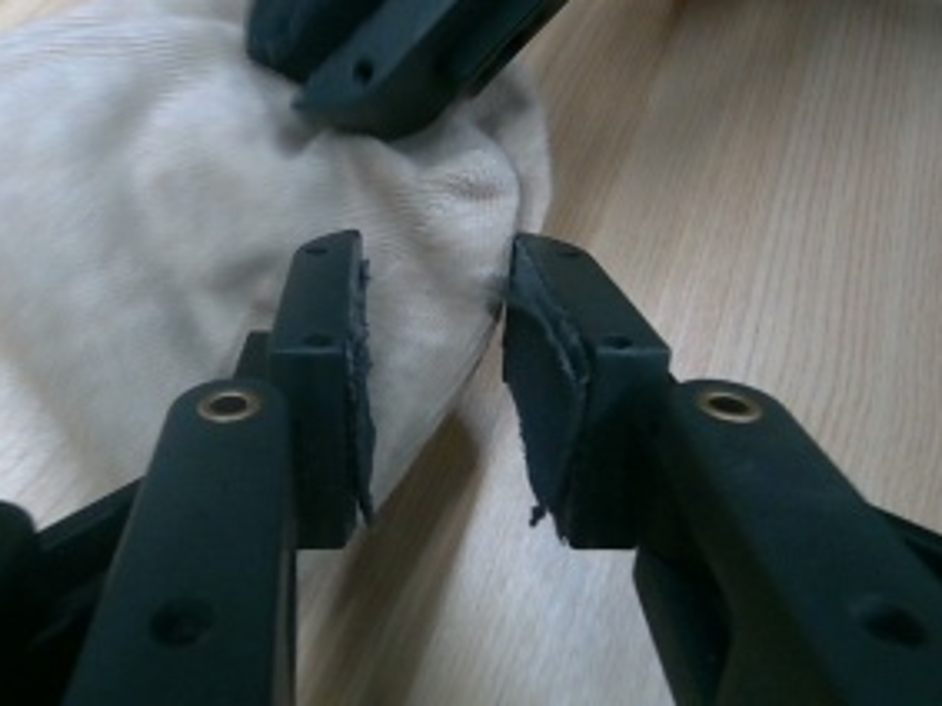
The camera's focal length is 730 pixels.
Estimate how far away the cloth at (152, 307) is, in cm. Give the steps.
Actual size ~ 5.7 cm
Opposite edges: (101, 451), (242, 56)
Apparent size = sqrt((242 - 101)**2 + (451 - 56)**2) = 419 px
Depth = focal length * actual size / apparent size = 730 * 5.7 / 419 = 9.9 cm
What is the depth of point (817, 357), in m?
0.134
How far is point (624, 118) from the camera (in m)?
0.157
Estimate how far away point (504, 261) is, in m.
0.098
